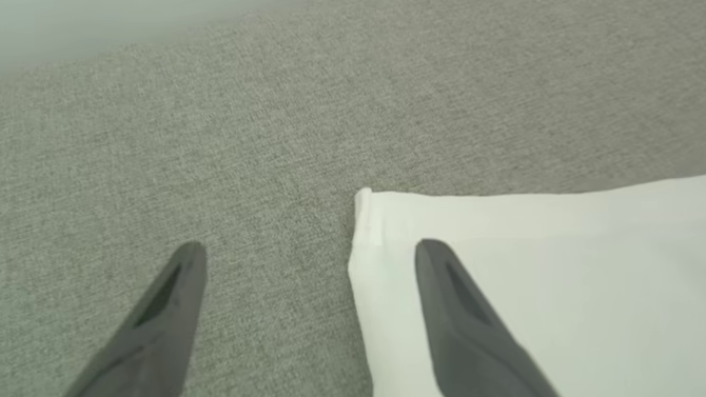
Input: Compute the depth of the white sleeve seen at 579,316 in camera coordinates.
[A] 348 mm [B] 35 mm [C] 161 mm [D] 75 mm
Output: [C] 161 mm
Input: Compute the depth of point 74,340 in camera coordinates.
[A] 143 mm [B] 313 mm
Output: [A] 143 mm
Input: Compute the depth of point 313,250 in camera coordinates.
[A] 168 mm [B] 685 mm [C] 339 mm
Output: [A] 168 mm
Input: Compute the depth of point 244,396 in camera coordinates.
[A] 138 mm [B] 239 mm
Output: [A] 138 mm
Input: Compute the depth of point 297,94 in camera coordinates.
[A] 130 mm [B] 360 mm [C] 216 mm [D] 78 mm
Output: [C] 216 mm
